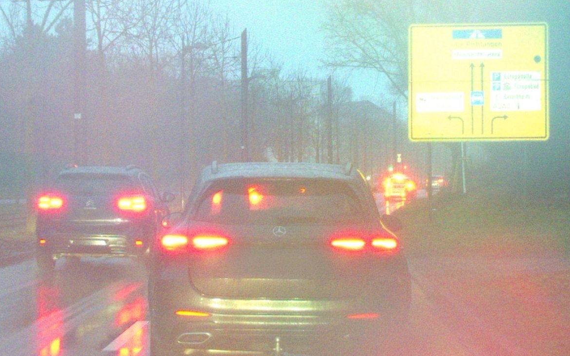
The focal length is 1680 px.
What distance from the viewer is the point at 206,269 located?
11.0 m

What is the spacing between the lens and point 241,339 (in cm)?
1097

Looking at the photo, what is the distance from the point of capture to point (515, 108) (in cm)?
4206

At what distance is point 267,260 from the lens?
11040 mm

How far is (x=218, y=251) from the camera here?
1103 cm

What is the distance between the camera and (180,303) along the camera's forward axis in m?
11.0

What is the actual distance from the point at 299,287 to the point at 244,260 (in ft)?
1.33

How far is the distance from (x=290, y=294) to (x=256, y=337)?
14.0 inches

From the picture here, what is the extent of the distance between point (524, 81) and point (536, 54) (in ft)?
2.41

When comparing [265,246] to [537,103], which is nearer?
[265,246]

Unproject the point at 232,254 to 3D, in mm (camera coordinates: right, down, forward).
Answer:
(-346, 501, 11030)

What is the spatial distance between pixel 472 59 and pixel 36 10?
12.2 metres

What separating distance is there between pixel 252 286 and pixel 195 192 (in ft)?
2.39

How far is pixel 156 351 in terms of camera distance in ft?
36.1

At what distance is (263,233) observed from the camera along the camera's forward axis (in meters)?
11.0

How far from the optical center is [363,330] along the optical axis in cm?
1082

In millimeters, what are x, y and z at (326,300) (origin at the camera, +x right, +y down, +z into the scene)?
(274, 801, 11001)

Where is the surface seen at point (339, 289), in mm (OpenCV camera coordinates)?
(355, 728, 10998)

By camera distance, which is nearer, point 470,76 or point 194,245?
point 194,245

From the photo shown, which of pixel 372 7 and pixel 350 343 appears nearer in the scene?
pixel 350 343

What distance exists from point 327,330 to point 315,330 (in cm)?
8
